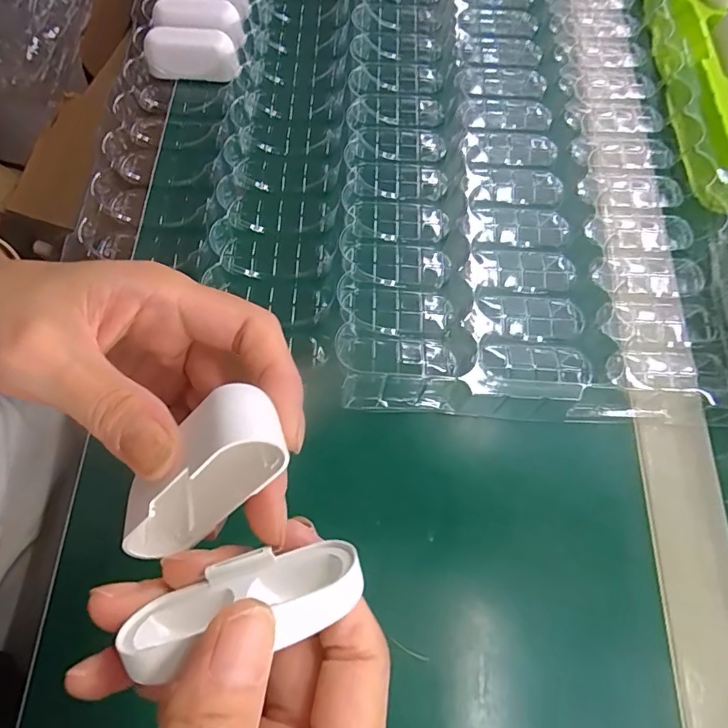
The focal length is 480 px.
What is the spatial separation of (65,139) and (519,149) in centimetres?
72.1

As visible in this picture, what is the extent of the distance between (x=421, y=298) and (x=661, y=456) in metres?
0.157

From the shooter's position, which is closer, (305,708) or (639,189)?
(305,708)

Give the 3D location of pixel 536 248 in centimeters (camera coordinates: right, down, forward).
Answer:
(10.6, -7.5, 30.6)

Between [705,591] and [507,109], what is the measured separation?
31.3cm

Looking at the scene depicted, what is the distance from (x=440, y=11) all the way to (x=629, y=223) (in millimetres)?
225

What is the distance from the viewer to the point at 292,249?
0.292 metres

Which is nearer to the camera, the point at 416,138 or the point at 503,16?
the point at 416,138

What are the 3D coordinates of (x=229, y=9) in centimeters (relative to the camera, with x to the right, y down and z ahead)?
(-9.8, -25.7, 31.4)

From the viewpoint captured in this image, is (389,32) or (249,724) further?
(389,32)

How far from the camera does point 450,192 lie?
313 millimetres

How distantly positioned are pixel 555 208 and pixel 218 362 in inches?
9.87

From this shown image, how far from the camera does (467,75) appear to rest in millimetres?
341

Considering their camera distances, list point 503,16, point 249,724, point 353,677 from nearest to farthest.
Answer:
point 249,724
point 353,677
point 503,16

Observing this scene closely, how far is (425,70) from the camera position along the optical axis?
339 millimetres

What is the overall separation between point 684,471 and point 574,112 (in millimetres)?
243

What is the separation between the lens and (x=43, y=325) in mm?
138

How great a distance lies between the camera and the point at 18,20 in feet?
2.031

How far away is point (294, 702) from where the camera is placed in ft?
0.472

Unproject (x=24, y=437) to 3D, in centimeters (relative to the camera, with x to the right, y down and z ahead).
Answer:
(-22.9, 4.8, 30.4)

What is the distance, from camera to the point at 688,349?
0.289 metres

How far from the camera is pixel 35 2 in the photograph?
0.636 metres

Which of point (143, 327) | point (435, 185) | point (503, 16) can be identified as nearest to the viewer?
point (143, 327)
